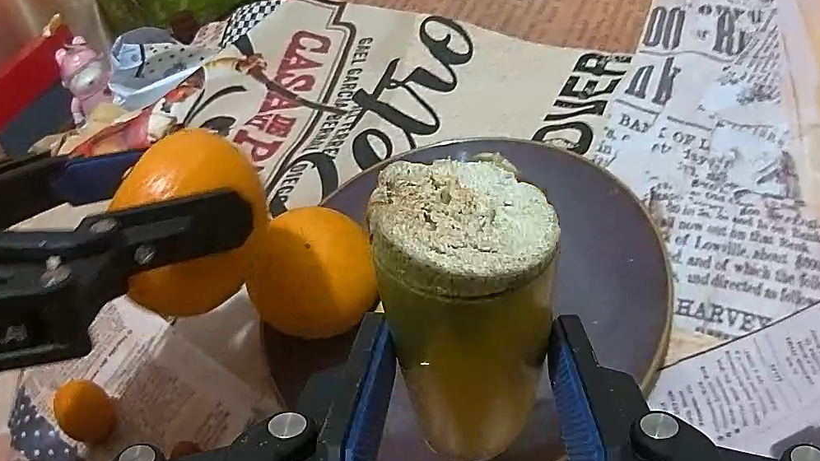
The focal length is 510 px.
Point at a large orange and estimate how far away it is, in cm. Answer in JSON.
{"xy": [309, 279], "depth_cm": 21.1}
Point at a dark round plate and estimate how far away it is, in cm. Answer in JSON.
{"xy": [612, 279], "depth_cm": 22.6}
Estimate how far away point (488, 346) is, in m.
0.096
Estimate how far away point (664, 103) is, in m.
0.326
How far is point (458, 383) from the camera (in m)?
0.104
